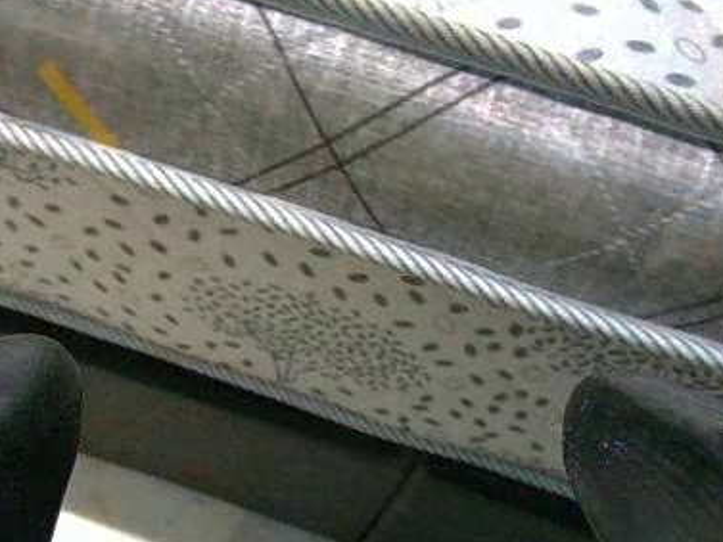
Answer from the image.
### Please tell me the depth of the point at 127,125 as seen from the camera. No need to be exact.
10 in.

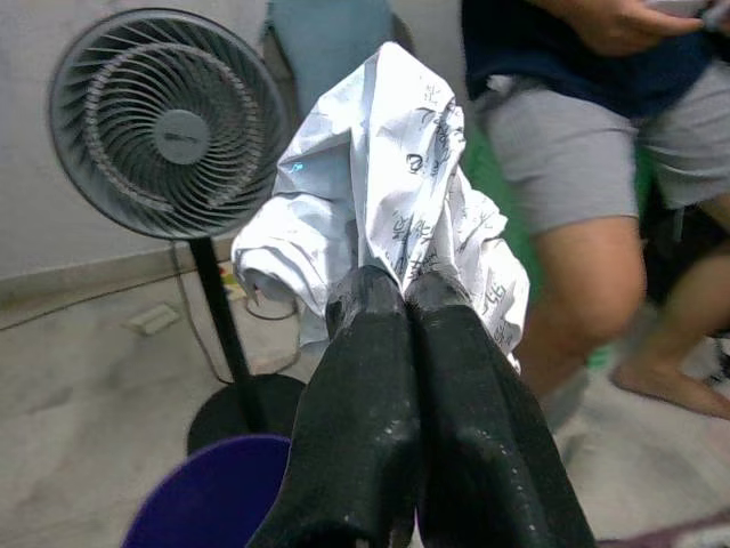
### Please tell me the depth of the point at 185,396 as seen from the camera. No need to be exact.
41 in.

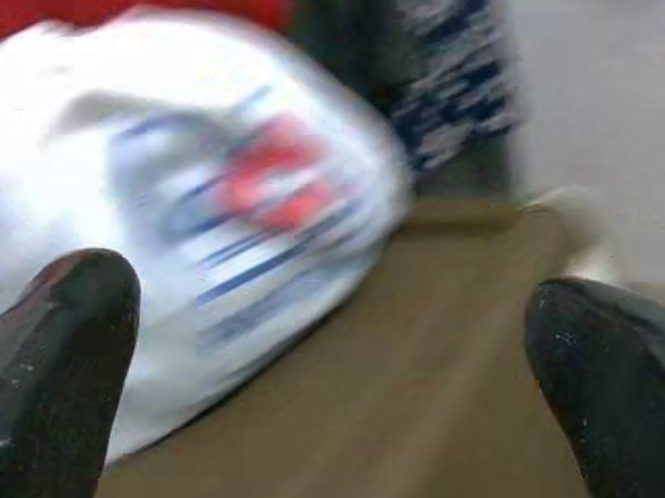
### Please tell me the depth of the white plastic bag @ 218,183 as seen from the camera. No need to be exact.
12 in.

